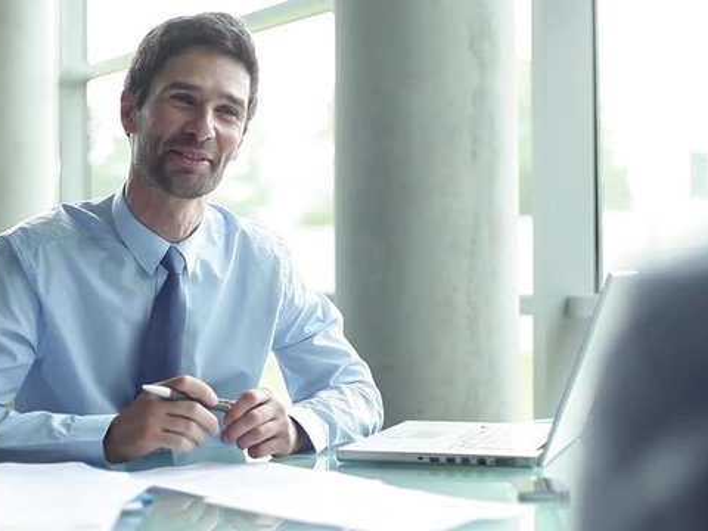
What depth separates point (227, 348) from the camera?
2.11 m

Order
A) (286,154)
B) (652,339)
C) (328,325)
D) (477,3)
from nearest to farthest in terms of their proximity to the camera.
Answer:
(652,339), (328,325), (477,3), (286,154)

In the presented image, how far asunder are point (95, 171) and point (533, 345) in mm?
3741

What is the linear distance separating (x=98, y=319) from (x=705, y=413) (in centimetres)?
158

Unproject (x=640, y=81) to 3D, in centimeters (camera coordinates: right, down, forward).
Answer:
(85, -54, 359)

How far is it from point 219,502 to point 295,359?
868 millimetres

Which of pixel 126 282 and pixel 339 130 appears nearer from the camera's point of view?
pixel 126 282

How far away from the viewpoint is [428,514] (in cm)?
132

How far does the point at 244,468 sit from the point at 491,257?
183cm

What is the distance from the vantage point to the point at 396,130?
3.29 m

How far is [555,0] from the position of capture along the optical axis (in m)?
3.69

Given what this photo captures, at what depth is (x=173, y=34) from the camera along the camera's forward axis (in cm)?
212

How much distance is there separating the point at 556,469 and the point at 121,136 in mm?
5364

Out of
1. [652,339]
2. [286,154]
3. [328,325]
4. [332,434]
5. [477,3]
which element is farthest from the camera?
[286,154]

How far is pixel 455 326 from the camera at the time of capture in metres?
3.32

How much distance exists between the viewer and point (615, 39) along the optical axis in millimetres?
3685

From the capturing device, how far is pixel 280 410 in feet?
5.83

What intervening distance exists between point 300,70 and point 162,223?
3264mm

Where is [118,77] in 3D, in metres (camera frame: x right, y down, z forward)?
(-1.27, -1.02, 6.49)

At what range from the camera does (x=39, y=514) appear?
1.26m

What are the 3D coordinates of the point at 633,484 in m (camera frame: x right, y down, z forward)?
(0.12, 0.09, 0.52)

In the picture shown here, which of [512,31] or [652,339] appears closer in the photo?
[652,339]
